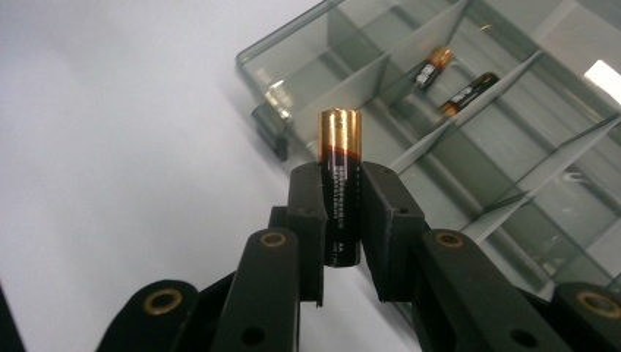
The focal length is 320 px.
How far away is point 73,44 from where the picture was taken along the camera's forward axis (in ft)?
0.754

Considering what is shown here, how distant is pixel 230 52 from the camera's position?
0.222 m

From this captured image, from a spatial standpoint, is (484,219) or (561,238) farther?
(484,219)

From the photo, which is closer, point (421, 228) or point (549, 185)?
point (421, 228)

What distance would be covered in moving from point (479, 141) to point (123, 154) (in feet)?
0.729

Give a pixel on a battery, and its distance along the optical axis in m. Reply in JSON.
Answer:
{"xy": [340, 188], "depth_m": 0.091}

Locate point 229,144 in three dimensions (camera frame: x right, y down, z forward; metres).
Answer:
(-0.051, -0.020, 0.201)

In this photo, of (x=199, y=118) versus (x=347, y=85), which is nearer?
(x=347, y=85)

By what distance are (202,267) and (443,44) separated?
0.202 metres

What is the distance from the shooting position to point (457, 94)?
0.615ft

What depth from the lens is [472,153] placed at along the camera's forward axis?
0.153m

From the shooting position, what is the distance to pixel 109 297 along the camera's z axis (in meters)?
0.177

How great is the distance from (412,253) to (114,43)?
25.4 centimetres

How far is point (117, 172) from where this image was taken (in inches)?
7.84

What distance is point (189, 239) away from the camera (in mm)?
185

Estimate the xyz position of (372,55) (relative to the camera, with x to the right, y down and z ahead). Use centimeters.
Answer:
(3.5, -6.7, 17.6)

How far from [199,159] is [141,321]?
15.9 cm

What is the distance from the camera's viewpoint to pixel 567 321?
0.171 ft
